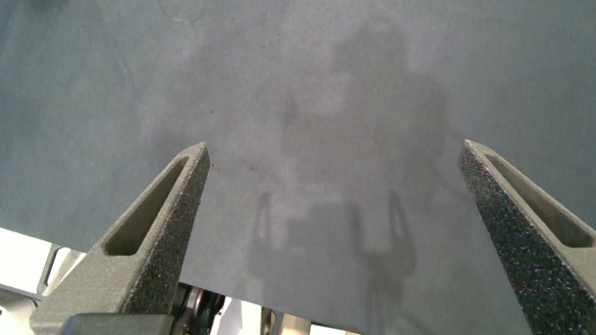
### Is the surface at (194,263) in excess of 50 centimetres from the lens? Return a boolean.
False

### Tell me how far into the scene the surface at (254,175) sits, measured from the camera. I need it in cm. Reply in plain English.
The distance from the camera to the surface at (254,175) is 26.2 centimetres.

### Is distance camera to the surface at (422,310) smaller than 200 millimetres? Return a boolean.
False

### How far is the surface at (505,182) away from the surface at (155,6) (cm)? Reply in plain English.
The distance separating the surface at (505,182) and the surface at (155,6) is roughly 29.9 centimetres.

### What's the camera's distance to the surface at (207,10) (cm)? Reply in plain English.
Along the camera's viewing axis, the surface at (207,10) is 27.9 centimetres out.

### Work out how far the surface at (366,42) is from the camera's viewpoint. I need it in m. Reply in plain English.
Relative to the camera, the surface at (366,42) sits at a depth of 0.263 metres.

